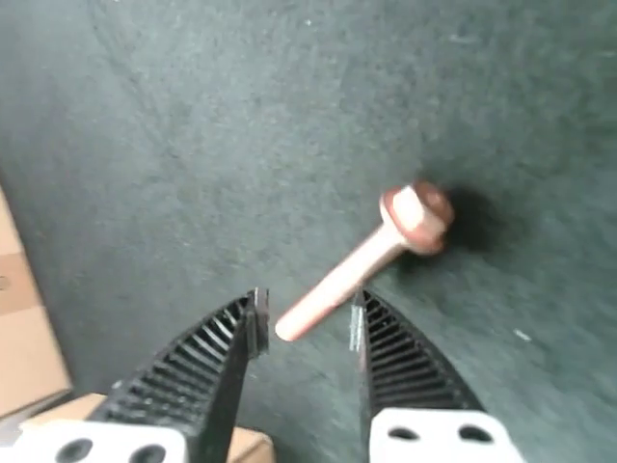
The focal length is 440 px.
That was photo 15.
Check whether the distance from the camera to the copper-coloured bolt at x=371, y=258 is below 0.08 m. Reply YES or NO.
NO
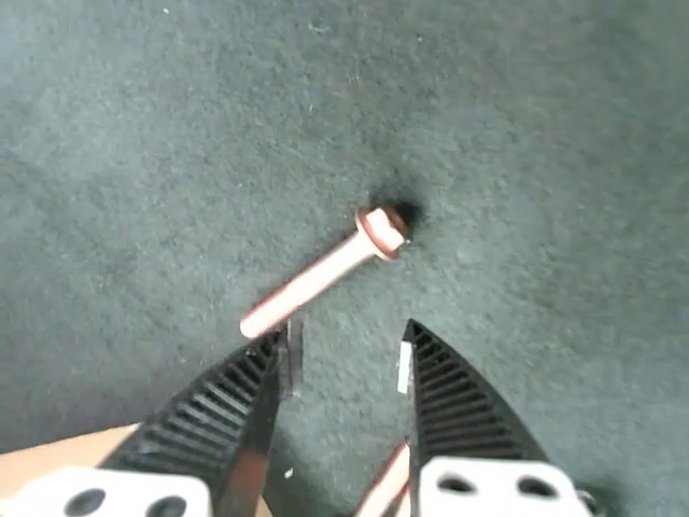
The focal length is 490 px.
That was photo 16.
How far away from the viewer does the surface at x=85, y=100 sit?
0.159 m
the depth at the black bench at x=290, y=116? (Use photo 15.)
0.167 m
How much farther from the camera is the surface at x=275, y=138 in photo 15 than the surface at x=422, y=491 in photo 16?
0.100 m
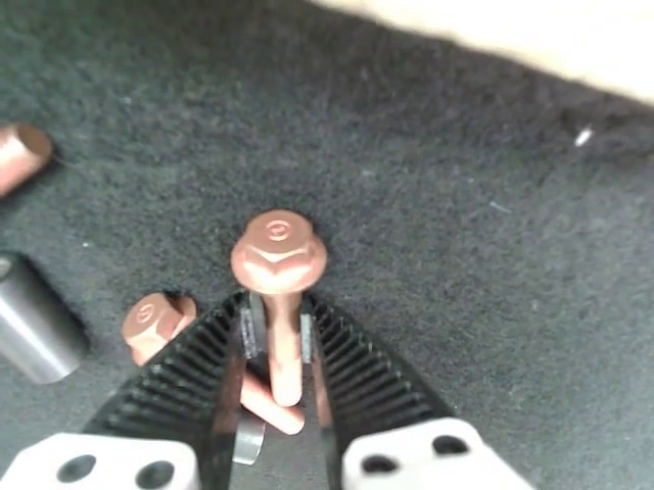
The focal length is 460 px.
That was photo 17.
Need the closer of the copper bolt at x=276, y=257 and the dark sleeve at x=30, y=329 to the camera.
the copper bolt
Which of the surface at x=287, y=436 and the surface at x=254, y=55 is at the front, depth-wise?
the surface at x=254, y=55
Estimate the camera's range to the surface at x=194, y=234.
0.116 m
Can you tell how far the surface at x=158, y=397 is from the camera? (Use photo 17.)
0.088 m
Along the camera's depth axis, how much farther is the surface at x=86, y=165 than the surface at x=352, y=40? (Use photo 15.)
0.127 m
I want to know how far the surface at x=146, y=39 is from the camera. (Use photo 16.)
0.148 m
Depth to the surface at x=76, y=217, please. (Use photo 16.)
0.176 m
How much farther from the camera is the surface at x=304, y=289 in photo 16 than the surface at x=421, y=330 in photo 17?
0.036 m
